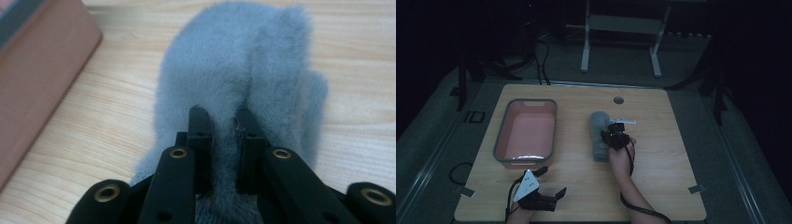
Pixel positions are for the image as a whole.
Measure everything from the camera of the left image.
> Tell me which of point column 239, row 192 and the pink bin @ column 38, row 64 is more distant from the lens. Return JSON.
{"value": "pink bin @ column 38, row 64"}
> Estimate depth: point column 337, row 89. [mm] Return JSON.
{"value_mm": 169}
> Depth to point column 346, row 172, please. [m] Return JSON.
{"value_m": 0.138}
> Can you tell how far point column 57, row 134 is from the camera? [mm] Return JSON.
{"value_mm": 204}
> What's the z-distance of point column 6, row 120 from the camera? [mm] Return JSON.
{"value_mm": 177}
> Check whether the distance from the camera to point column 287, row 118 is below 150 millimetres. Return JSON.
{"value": true}
